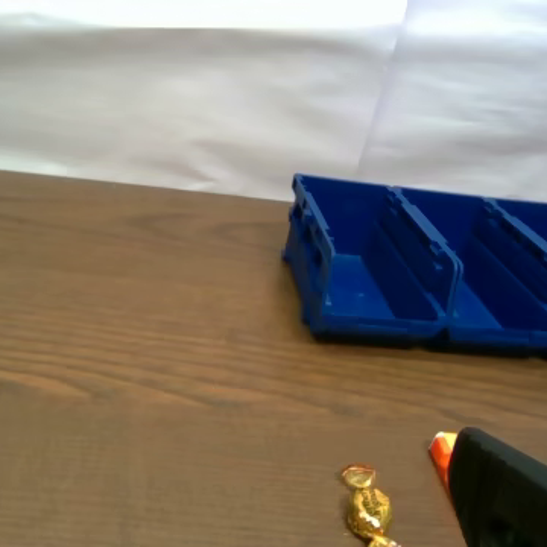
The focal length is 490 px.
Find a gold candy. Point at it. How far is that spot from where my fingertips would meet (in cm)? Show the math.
Where the fingertips would meet: at (203, 457), depth ≈ 9.6 cm
Gold candy: at (369, 508), depth ≈ 26.2 cm
Forward = object depth − fingertip depth = 26.2 − 9.6 = 16.6 cm
Right of the fingertips ≈ 9.0 cm
Down from the fingertips ≈ 8.9 cm
Total distance = √(forward² + right² + down²) = √(16.6² + 9.0² + 8.9²) = 20.9 cm
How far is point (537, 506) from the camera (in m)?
0.068
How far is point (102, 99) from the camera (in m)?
0.557
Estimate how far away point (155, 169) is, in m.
0.595
